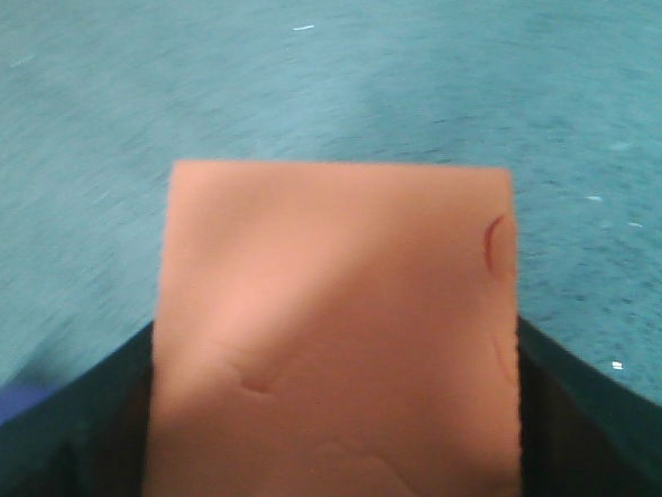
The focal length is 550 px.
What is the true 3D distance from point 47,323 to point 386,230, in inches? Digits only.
10.8
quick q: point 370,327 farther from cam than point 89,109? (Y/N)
N
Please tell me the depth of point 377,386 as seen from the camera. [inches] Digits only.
3.4
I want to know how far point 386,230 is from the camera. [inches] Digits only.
3.5
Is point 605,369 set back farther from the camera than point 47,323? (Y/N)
N
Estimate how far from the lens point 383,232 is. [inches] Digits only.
3.5
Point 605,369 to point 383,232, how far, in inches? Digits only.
7.7
